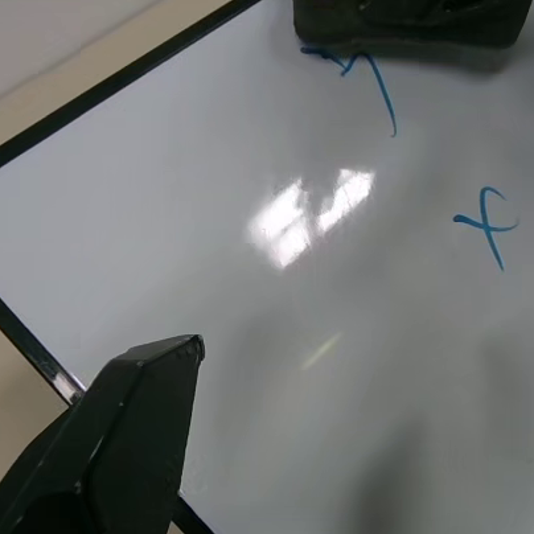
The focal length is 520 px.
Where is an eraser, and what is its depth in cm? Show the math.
Pixel: (415, 9)
Edges: (294, 19), (525, 19)
Span in the image = 525 - 294 = 231 px
Real span ≈ 7.2 cm
Depth = focal length × real span / span in the image = 520 × 7.2 / 231 = 16.2 cm
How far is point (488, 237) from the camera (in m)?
0.172
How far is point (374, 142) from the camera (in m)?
0.168
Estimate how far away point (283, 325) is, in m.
0.153
